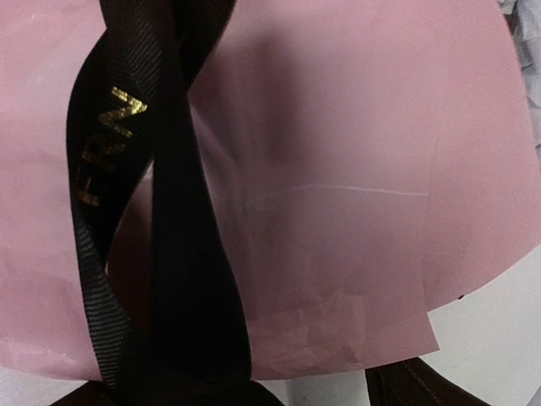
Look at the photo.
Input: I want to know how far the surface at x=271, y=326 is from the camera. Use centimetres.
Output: 10 cm
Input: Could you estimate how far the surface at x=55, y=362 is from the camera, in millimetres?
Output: 84 mm
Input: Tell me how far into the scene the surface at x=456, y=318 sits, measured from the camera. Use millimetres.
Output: 149 mm
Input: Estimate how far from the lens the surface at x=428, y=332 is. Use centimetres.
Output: 14 cm
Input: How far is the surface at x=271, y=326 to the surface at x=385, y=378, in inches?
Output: 2 in
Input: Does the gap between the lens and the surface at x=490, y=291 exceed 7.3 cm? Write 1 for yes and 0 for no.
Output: 1
